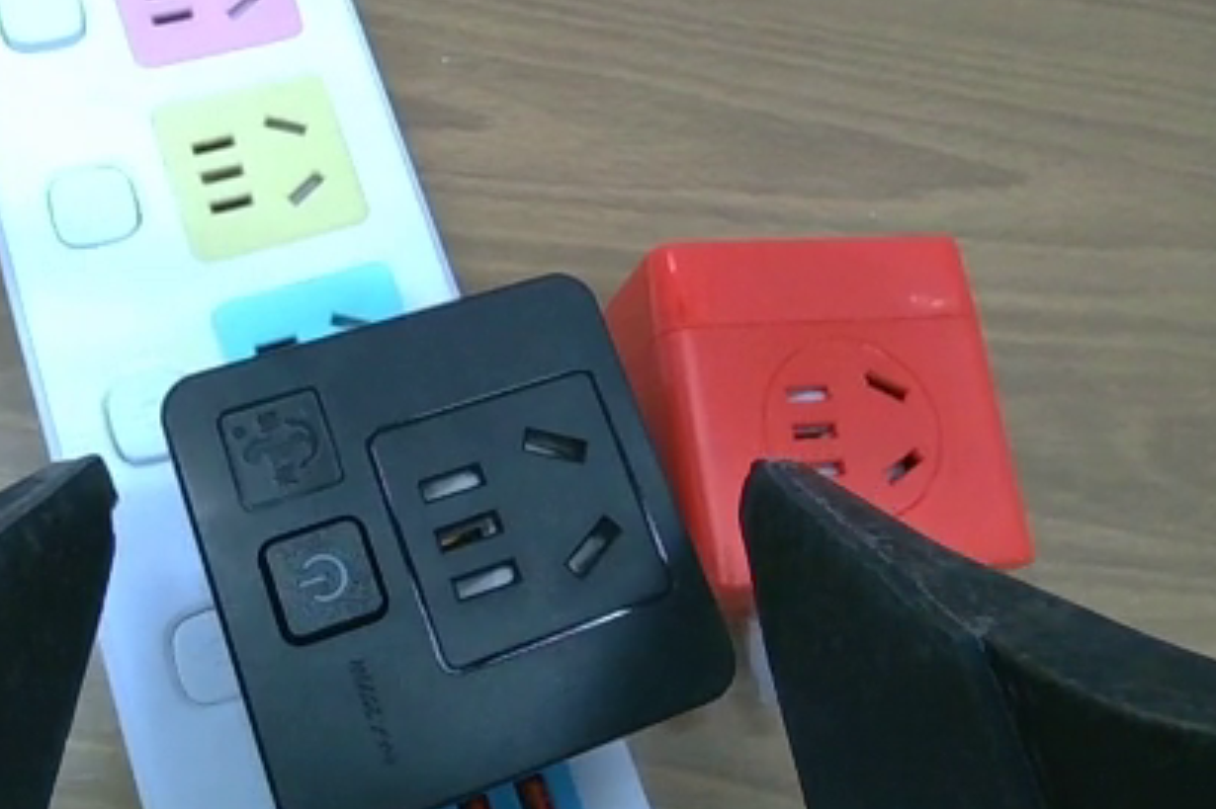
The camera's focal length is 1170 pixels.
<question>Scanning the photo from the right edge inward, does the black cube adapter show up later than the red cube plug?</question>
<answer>yes</answer>
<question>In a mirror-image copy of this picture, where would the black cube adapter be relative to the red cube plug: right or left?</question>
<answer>right</answer>
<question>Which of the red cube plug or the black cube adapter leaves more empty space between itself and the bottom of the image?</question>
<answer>the red cube plug</answer>
